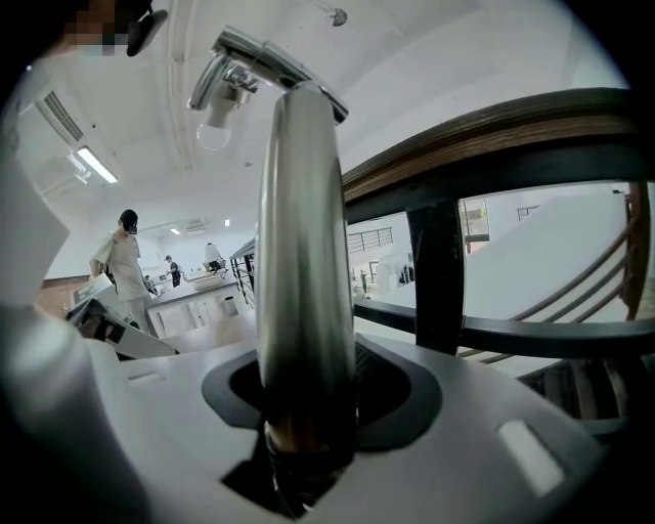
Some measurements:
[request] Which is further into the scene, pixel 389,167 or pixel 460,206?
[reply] pixel 389,167
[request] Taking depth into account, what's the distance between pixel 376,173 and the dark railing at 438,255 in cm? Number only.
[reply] 11.9
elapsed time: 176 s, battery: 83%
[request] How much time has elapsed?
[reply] 176 s
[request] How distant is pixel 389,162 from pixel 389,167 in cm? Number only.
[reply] 0.6
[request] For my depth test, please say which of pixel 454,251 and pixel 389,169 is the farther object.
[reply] pixel 389,169
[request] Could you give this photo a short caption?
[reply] Metal post beside a stair railing
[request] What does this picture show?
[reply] A fisheye view of a bright white indoor space with a shiny metal post up close, a dark railing on the right, and a person in a black cap and light clothes standing on the left.
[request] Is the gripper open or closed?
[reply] Can't tell; no jaws are clearly visible
